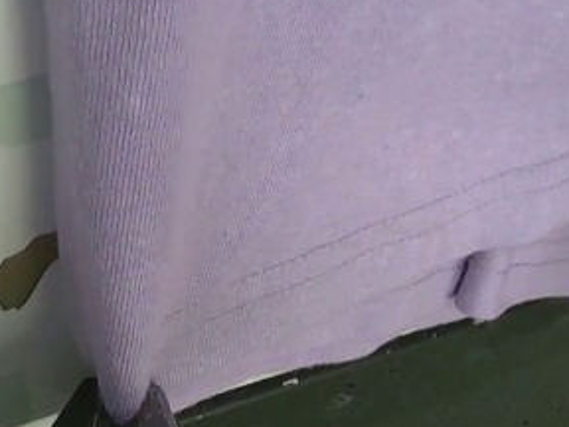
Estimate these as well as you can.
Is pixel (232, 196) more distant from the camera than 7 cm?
Yep.

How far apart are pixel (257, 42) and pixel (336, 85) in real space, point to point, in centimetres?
Approx. 2.1 cm.

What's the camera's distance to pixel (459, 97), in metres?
Approx. 0.161 m.

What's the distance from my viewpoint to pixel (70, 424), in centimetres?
Approx. 10.8 cm.

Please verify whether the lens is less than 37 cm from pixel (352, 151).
Yep.

